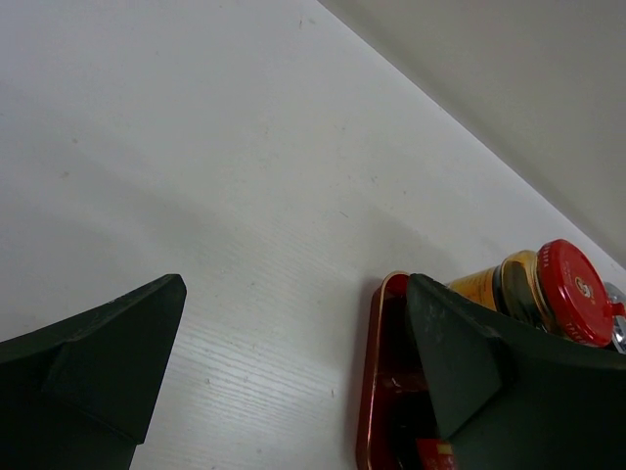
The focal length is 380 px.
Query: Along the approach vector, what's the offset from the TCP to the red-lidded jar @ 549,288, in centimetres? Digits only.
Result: 3.2
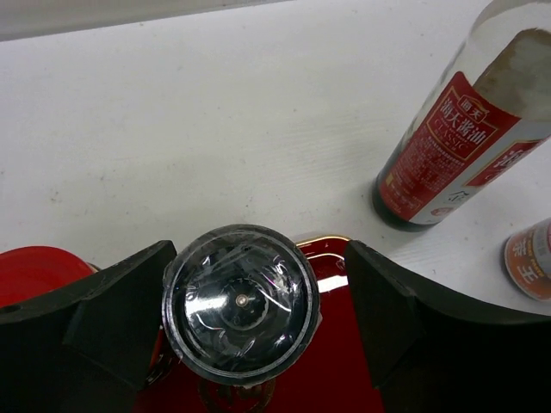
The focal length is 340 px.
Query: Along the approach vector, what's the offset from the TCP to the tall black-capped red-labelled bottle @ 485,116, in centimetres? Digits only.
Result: 5.3
